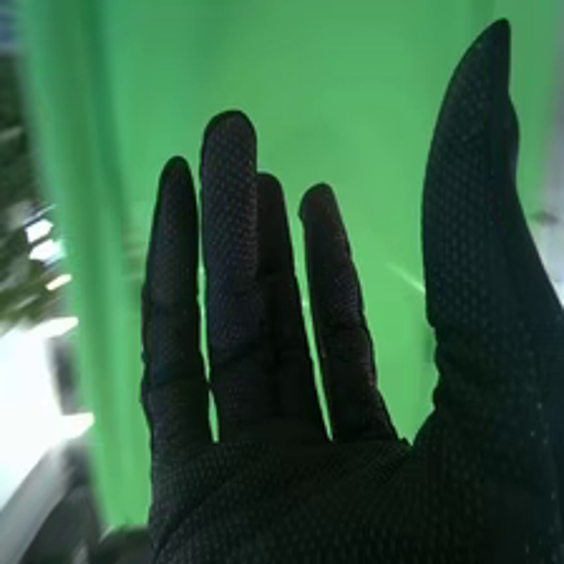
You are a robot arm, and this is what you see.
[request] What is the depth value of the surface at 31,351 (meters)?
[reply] 2.824 meters
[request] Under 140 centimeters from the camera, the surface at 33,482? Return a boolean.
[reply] false
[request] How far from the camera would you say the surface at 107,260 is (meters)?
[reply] 1.117 meters
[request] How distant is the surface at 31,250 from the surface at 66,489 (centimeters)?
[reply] 186.7 centimeters
